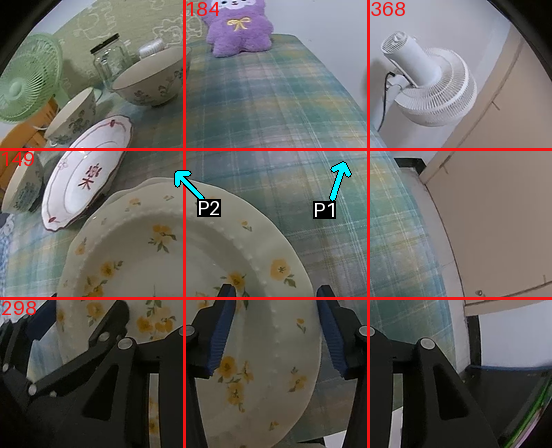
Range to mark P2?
0.195 metres
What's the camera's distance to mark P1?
0.197 metres
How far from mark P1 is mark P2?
0.168 metres
